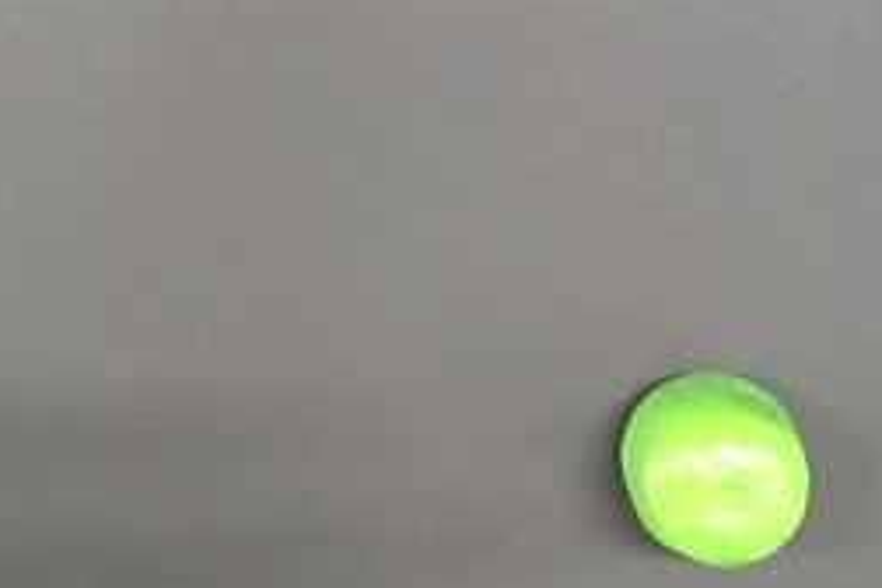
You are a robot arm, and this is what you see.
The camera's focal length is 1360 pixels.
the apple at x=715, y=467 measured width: 7.4 cm
